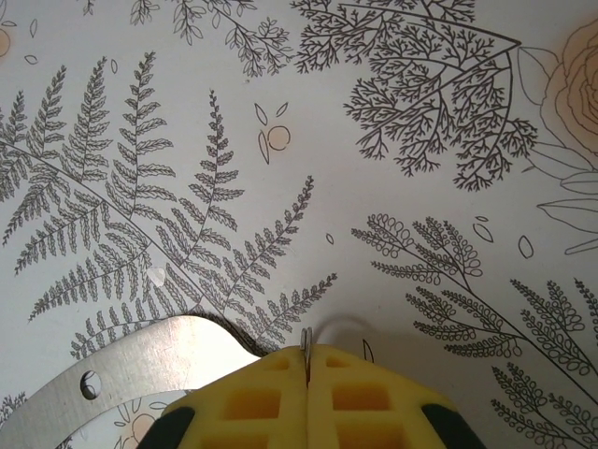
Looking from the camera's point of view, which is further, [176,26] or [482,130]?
[176,26]

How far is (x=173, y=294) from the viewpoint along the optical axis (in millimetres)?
114

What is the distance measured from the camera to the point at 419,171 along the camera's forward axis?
9.7 centimetres

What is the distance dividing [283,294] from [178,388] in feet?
0.148

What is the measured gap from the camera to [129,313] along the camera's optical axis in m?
0.118

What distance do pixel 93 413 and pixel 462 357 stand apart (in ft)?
0.381

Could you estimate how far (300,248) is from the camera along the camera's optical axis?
104 millimetres

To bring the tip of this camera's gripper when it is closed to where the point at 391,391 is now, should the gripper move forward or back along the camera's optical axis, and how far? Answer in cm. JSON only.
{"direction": "back", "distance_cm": 2.6}

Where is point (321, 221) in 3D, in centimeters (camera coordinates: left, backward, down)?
(-0.6, -10.3, -0.1)

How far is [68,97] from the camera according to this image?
0.131 meters

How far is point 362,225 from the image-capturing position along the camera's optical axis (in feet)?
0.329

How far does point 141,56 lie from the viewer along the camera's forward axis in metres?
0.124

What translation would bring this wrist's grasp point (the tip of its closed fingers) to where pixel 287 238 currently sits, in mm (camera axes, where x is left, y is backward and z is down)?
(5, -12, -32)

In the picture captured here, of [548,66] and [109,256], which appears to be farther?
[109,256]

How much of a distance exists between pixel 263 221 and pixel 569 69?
88 mm

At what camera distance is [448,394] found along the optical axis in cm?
9.2

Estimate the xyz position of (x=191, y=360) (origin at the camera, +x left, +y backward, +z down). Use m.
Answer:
(0.034, -0.111, 0.042)

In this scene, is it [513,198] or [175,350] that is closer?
[513,198]

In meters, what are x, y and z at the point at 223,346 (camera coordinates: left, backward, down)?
(0.023, -0.108, 0.036)

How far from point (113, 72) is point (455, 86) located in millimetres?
112

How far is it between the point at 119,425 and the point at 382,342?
89 mm

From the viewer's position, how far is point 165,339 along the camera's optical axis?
11.4 centimetres

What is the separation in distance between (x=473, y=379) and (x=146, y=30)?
5.76 inches

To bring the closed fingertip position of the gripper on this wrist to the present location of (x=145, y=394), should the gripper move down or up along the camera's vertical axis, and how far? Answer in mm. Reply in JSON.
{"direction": "down", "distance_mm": 18}

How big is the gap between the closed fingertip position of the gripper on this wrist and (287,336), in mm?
12
